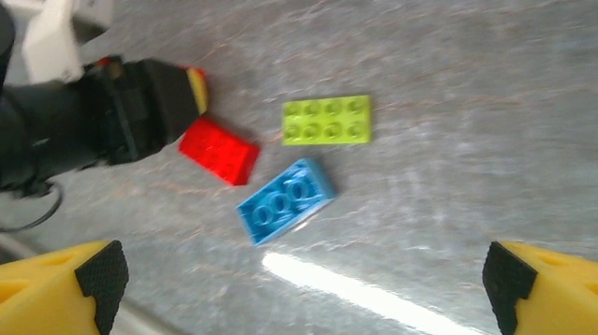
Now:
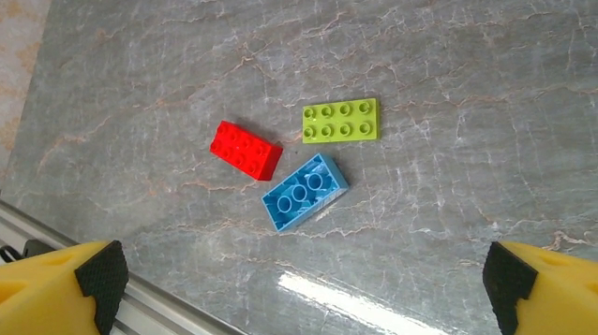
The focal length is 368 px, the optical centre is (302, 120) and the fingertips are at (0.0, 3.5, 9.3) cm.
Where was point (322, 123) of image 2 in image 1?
[306, 123]
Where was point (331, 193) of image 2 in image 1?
[315, 203]
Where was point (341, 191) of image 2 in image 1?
[327, 201]
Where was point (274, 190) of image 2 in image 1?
[251, 198]
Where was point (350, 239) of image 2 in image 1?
[336, 253]
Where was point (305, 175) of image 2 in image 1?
[285, 182]
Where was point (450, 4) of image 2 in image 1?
out of view
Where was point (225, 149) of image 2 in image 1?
[195, 149]
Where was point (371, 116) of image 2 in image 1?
[362, 116]
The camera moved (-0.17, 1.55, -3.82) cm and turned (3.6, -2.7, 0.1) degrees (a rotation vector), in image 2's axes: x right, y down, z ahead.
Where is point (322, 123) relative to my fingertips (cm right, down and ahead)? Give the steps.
Same point in image 1: (306, 123)
Lens distortion: small
Corrected for the turn = (306, 123) rotated by (-3.6, 2.7, -0.1) degrees = (323, 146)
Parallax in y = 146 - 123 = 23 px
Pixels from centre = 146 - 120 = 26 px
Depth = (focal length × move down - pixels from centre × move ahead) / parallax = (368 × 1.55 - 26 × (-3.82)) / 23 = (570.4 - (-99.32)) / 23 = 669.72 / 23 = 29.1 cm
Right of the camera = (x - centre x) × depth / focal length = (322 - 302) × 29.1 / 368 = 1.6 cm
Down from the camera = (y - centre y) × depth / focal length = (123 - 120) × 29.1 / 368 = 0.2 cm
From the fingertips = (right, down, depth) - fingertips = (1.6, 0.2, 29.1) - (0.0, 3.5, 9.3) = (1.6, -3.3, 19.8) cm
Between the fingers? no
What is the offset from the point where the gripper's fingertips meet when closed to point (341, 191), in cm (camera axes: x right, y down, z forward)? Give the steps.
Same point in image 1: (327, 201)
Lens distortion: small
Corrected for the turn = (327, 201) rotated by (-3.6, 2.7, -0.1) degrees = (345, 226)
Parallax in y = 226 - 191 = 35 px
Pixels from centre = 226 - 120 = 106 px
Depth = (focal length × move down - pixels from centre × move ahead) / parallax = (368 × 1.55 - 106 × (-3.82)) / 35 = (570.4 - (-404.92)) / 35 = 975.32 / 35 = 27.9 cm
Right of the camera = (x - centre x) × depth / focal length = (341 - 302) × 27.9 / 368 = 3.0 cm
Down from the camera = (y - centre y) × depth / focal length = (191 - 120) × 27.9 / 368 = 5.4 cm
From the fingertips = (right, down, depth) - fingertips = (3.0, 5.4, 27.9) - (0.0, 3.5, 9.3) = (3.0, 1.9, 18.6) cm
Between the fingers? no
